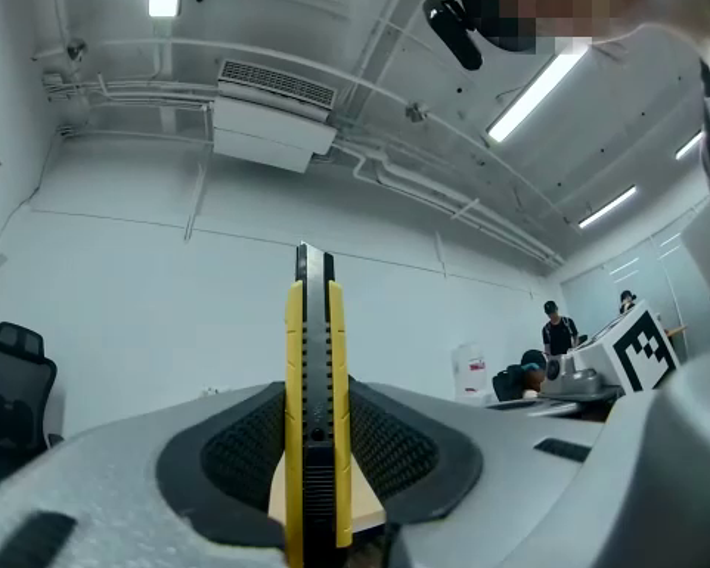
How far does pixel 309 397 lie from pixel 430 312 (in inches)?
89.48

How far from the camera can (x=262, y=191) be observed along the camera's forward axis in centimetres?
184.3

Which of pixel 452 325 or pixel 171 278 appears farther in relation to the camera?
pixel 452 325

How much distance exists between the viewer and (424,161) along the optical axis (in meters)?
2.162

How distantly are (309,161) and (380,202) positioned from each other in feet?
3.310

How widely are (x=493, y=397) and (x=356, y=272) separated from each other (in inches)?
66.60

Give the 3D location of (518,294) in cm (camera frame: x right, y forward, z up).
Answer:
(265.3, 332.4, -18.6)

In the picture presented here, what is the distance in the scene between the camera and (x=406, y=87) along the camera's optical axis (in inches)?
73.60

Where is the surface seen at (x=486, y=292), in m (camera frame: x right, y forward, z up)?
(1.744, 2.844, -0.127)

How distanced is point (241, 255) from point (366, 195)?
5.212 ft

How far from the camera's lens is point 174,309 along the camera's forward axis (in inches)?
46.42

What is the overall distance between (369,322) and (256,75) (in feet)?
6.874

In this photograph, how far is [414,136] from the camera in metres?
2.451

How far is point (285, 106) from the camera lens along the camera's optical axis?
53.54 inches

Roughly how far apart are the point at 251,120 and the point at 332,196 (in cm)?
108.4

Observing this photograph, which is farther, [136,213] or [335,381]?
[136,213]

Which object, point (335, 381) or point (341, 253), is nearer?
point (335, 381)

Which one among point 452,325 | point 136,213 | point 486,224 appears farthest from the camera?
point 486,224

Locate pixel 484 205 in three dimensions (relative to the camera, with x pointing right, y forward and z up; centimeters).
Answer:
(165.2, 259.4, 94.8)

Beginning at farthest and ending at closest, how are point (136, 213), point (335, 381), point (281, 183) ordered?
point (281, 183), point (136, 213), point (335, 381)

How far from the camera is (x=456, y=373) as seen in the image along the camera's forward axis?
2.045m

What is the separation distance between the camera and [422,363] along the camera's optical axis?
1955mm

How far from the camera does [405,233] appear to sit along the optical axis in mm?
2495
